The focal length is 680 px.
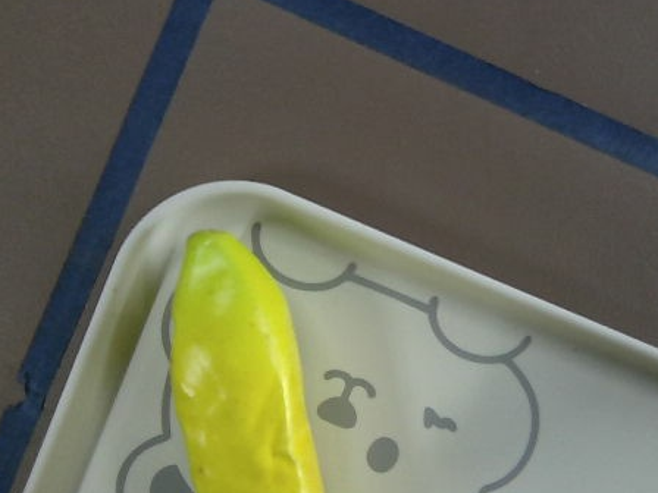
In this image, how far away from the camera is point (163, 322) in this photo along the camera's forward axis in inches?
7.75

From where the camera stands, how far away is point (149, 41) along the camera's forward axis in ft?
0.635

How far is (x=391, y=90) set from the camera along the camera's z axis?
7.54 inches

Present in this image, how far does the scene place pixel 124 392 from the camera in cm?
19.8

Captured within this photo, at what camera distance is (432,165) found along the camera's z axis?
0.631 feet

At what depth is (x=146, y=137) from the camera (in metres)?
0.195

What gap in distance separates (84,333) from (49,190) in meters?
0.042

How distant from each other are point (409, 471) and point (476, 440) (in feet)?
0.071

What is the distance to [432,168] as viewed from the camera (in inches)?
7.58

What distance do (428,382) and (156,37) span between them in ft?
0.407

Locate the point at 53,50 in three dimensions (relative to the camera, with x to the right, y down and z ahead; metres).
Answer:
(-0.077, -0.055, 0.195)

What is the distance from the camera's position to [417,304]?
19.4 cm

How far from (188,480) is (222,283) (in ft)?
0.219

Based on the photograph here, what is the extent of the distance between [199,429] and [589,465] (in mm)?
112

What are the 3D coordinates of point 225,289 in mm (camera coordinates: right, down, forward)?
(-25, 11, 170)

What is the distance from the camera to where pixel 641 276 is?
192 millimetres

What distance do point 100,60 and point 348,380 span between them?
0.114 m

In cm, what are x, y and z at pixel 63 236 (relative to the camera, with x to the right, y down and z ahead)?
(-7.5, -0.3, 19.8)
